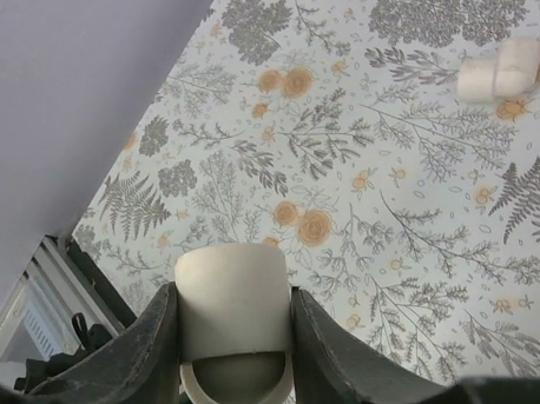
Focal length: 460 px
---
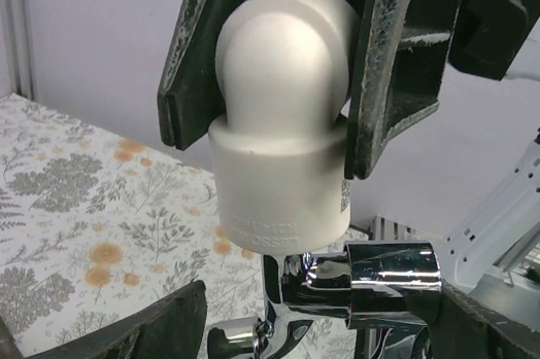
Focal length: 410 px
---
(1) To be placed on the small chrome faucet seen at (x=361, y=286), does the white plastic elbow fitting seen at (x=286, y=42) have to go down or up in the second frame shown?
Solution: down
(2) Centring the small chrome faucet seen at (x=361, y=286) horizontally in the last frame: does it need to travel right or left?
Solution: left
